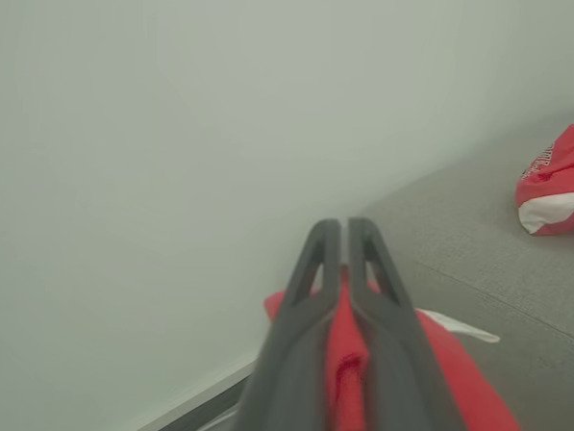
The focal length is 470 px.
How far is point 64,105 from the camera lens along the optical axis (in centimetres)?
51.5

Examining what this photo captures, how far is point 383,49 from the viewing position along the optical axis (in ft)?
2.400

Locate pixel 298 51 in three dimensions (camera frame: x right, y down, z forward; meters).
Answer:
(0.017, -0.229, 0.648)

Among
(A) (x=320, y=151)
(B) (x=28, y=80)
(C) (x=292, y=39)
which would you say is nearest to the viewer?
(B) (x=28, y=80)

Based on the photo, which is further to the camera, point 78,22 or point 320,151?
point 320,151

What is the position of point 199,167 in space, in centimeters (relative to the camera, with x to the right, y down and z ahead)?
(-11.1, -6.2, 62.8)

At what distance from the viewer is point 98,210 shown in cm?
57.5

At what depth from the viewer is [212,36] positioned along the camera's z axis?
573mm

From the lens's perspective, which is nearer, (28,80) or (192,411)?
(28,80)

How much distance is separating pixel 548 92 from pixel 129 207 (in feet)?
3.399

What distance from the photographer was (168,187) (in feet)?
2.013

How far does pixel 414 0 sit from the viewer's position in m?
0.731

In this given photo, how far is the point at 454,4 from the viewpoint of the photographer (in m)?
0.788

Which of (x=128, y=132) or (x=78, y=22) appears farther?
(x=128, y=132)

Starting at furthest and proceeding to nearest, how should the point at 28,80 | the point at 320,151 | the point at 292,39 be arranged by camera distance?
1. the point at 320,151
2. the point at 292,39
3. the point at 28,80

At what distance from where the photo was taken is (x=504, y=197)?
57.5 centimetres

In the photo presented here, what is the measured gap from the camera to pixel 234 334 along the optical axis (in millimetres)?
768

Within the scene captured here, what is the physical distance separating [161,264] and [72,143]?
0.634 ft

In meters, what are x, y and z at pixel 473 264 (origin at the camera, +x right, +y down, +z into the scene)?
(0.203, 0.053, 0.489)

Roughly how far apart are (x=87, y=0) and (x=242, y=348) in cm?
54.5

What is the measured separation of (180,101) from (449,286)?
38.2 centimetres

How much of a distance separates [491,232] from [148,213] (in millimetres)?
417

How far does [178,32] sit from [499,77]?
715 millimetres
